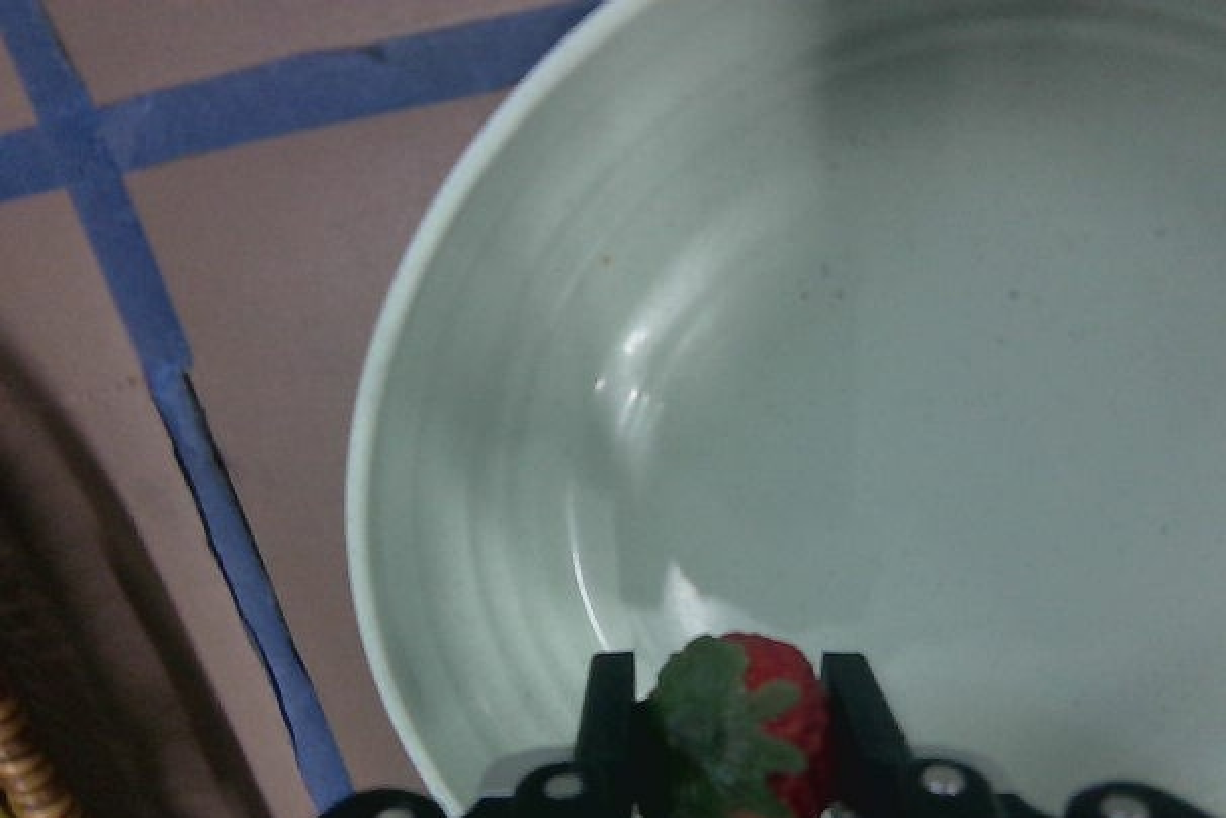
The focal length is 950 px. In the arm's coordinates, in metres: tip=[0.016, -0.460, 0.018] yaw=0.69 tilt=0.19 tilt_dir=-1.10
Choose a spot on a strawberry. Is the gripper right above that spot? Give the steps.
Strawberry: at (735, 754)
Where the gripper would land: (731, 711)
Error right in the picture ~ 0.001 m
Error up in the picture ~ 0.014 m, ignoring height (the point only appears below the landing spot because of the viewpoint)
Picture right, in the arm's axes = (cos(yaw), sin(yaw)) = (cos(0.69), sin(0.69)) = (0.771, 0.637)
Picture up, in the arm's axes = (-sin(yaw), cos(yaw)) = (-0.637, 0.771)
Move = error right * picture right + error up * picture up = 0.001 * (0.771, 0.637) + 0.014 * (-0.637, 0.771) = (-0.008, 0.011) m
Target = tip + move = (0.016, -0.460) + (-0.008, 0.011) = (0.008, -0.449) m
Length of the move = sqrt((-0.008)**2 + 0.011**2) = 0.014 m
Lined up (within 0.02 m)? 0.014 < 0.02, so yes
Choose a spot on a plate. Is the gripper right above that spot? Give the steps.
Plate: at (824, 324)
Where the gripper would land: (731, 711)
Error right in the picture ~ 0.014 m
Error up in the picture ~ 0.064 m
Picture right, in the arm's axes = (cos(yaw), sin(yaw)) = (cos(0.69), sin(0.69)) = (0.771, 0.637)
Picture up, in the arm's axes = (-sin(yaw), cos(yaw)) = (-0.637, 0.771)
Move = error right * picture right + error up * picture up = 0.014 * (0.771, 0.637) + 0.064 * (-0.637, 0.771) = (-0.030, 0.058) m
Target = tip + move = (0.016, -0.460) + (-0.030, 0.058) = (-0.014, -0.402) m
Length of the move = sqrt((-0.030)**2 + 0.058**2) = 0.065 m
Lined up (within 0.02 m)? 0.065 >= 0.02, so no
